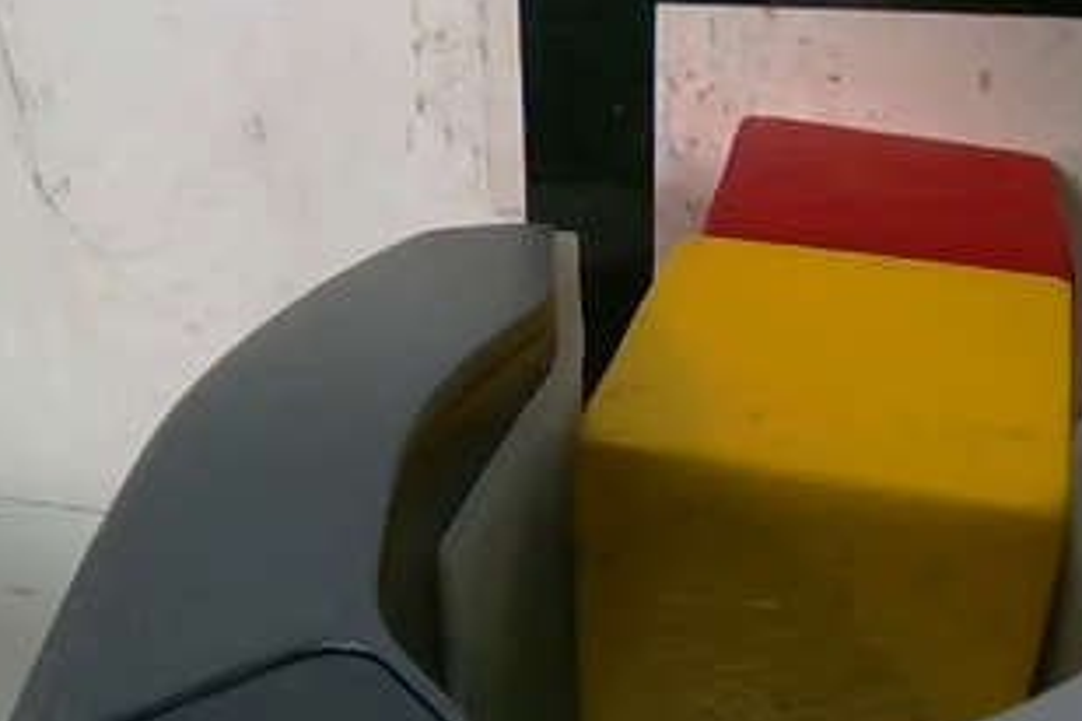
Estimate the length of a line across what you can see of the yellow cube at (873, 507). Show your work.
Actual span ≈ 3.7 cm
Endpoints: (576, 507), (1066, 507)
Span in pixels = 1066 − 576 = 490 px
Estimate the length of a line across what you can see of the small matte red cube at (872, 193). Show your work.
Actual span ≈ 3.8 cm
Endpoints: (721, 174), (1062, 217)
Span in pixels = √((1062 − 721)² + (217 − 174)²) = 344 px
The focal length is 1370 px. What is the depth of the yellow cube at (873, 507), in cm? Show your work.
Depth = focal length × actual span / span in pixels = 1370 × 3.7 / 490 = 10.3 cm
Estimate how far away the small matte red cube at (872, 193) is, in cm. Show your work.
Depth = focal length × actual span / span in pixels = 1370 × 3.8 / 344 = 15.1 cm
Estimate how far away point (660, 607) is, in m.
0.11
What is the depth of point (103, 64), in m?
0.20
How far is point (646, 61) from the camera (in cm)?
17.8
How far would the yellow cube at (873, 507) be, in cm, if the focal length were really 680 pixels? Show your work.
Depth = focal length × actual span / span in pixels = 680 × 3.7 / 490 = 5.1 cm
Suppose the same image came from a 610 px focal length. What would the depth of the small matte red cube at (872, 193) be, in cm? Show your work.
Depth = focal length × actual span / span in pixels = 610 × 3.8 / 344 = 6.7 cm
